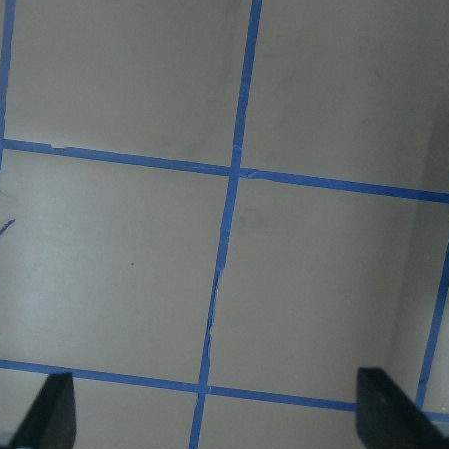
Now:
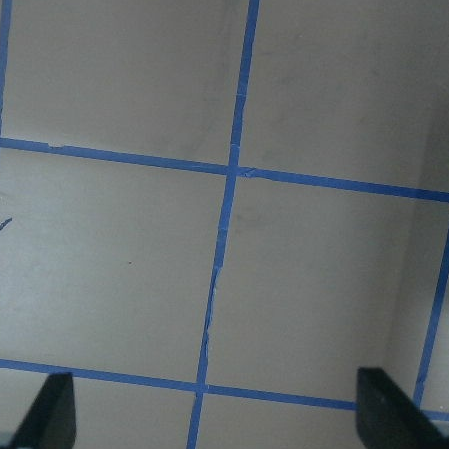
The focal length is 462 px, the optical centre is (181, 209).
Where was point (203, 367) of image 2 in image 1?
[205, 368]
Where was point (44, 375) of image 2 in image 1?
[45, 376]
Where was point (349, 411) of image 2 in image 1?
[350, 412]
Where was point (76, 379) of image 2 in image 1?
[76, 380]
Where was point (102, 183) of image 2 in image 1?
[104, 184]
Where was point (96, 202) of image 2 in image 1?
[98, 203]
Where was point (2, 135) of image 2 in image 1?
[5, 136]
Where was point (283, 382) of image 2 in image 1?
[285, 383]
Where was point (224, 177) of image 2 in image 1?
[226, 178]
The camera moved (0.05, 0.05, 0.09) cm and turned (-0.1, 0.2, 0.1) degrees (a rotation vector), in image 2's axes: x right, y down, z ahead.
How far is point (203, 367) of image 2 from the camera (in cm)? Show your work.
In image 1: (205, 368)
Lens distortion: small
With the camera's turn undone = (205, 368) rotated by (0.1, -0.2, -0.1) degrees = (204, 367)
Disparity in x = 204 - 203 = 1 px, too small to triangulate
Depth ≈ 50.8 cm
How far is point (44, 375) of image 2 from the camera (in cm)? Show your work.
In image 1: (45, 376)
Lens distortion: small
With the camera's turn undone = (45, 376) rotated by (0.1, -0.2, -0.1) degrees = (44, 375)
Disparity in x = 44 - 44 = 0 px, too small to triangulate
Depth ≈ 51.1 cm
